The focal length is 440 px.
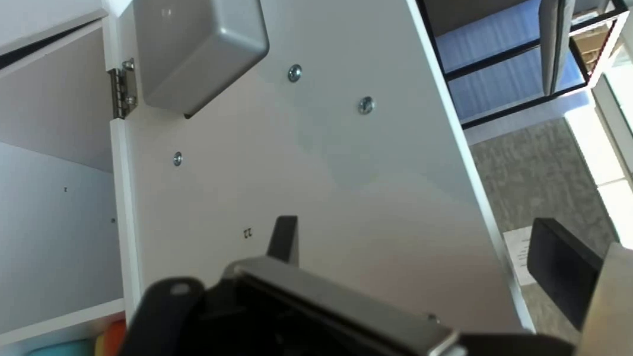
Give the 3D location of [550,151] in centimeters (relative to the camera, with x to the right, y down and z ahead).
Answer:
(120.3, -13.9, 218.5)

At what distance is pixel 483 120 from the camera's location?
2044mm

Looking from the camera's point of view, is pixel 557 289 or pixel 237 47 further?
pixel 237 47

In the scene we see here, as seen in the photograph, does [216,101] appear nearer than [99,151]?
Yes

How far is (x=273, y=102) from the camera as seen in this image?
233mm

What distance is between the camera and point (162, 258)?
0.29 m

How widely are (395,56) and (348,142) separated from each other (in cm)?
4.3

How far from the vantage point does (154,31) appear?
0.869 ft

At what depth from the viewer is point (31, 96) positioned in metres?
0.45

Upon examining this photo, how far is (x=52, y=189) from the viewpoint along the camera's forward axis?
0.57m

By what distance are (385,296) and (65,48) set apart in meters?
0.37

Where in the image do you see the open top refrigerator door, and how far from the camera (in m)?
(320, 156), 0.207 m

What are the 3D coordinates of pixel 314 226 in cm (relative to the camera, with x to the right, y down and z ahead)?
(-0.1, 2.3, 20.5)

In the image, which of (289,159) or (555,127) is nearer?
(289,159)

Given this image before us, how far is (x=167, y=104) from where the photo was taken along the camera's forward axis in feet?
0.90

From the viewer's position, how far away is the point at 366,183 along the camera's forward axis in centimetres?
18.7

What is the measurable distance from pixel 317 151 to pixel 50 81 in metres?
0.36

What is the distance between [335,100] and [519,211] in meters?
2.24
